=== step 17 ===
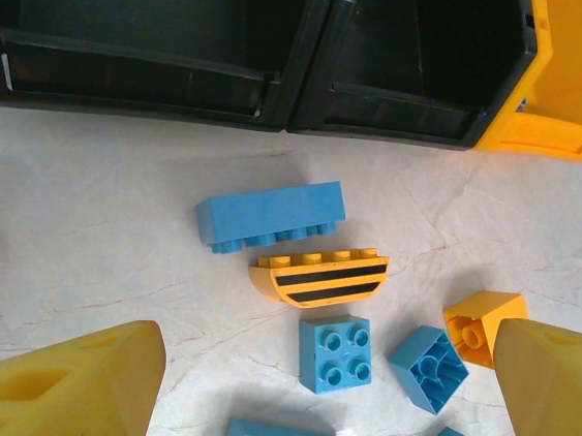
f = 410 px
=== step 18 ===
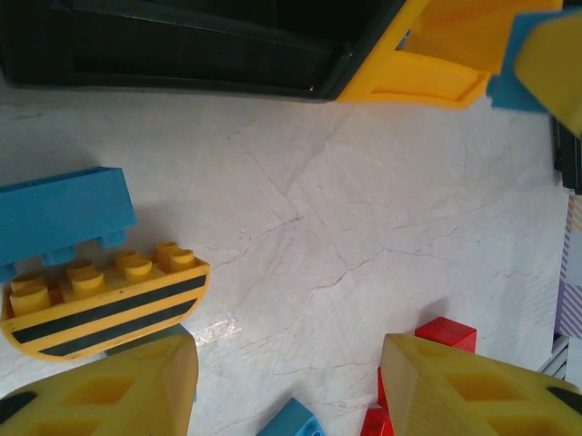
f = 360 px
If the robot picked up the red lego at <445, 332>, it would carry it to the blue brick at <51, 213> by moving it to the left in the frame.
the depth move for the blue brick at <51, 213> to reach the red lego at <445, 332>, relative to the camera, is farther
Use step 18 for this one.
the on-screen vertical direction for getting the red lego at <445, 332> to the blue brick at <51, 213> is up
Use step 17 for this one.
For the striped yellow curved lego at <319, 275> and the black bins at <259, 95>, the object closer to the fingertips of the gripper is the striped yellow curved lego.
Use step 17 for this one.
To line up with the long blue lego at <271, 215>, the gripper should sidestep left.
